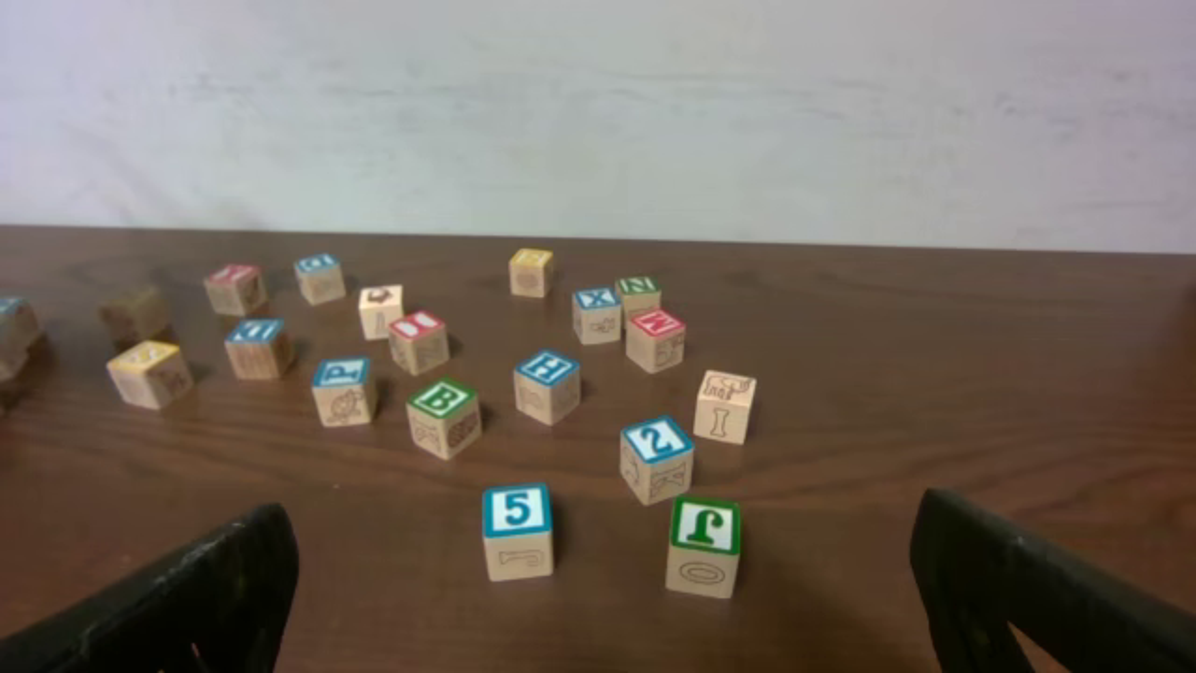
What width must the gripper clear to close on the cube located at (x=703, y=531)?
around 30 millimetres
Looking at this photo, what's the depth of the cube located at (x=703, y=531)?
around 265 millimetres
What gripper opening do I need for the block located at (x=516, y=507)?
around 29 millimetres
